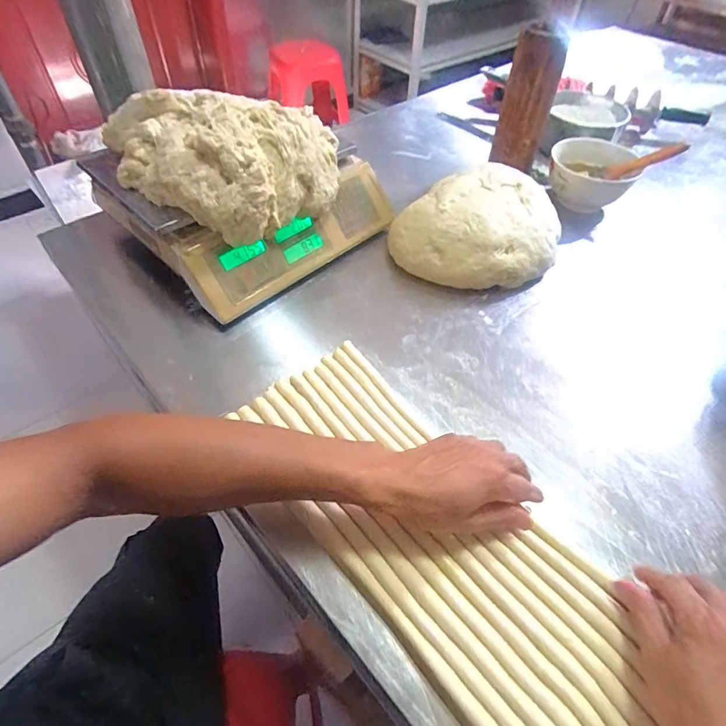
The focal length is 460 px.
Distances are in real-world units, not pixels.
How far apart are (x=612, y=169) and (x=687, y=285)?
0.24 metres

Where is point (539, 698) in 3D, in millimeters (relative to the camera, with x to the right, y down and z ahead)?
(137, 261, 361)

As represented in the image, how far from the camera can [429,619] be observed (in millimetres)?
394

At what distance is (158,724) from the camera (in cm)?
48.2

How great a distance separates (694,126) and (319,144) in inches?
36.44

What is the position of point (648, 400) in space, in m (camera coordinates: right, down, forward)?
(0.351, 0.046, 0.572)

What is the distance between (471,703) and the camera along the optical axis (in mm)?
360

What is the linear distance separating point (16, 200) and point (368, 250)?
2.20 metres

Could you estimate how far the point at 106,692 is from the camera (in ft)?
1.50

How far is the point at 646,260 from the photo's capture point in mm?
766

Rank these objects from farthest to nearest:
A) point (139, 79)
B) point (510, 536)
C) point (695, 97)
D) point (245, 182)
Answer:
1. point (695, 97)
2. point (139, 79)
3. point (245, 182)
4. point (510, 536)

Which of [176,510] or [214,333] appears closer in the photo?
[176,510]

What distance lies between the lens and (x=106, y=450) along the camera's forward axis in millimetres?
336

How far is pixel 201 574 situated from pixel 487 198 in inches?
27.33

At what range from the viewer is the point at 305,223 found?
26.12 inches

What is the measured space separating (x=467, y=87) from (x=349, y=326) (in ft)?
2.94

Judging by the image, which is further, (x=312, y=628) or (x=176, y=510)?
(x=312, y=628)

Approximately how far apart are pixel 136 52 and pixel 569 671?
987mm

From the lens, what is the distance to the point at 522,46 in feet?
2.38

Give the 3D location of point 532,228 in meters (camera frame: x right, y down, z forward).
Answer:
(0.243, -0.194, 0.668)

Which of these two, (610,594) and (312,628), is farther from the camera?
(312,628)

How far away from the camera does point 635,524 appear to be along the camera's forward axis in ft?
1.52

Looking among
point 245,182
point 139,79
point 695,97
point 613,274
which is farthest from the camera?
point 695,97
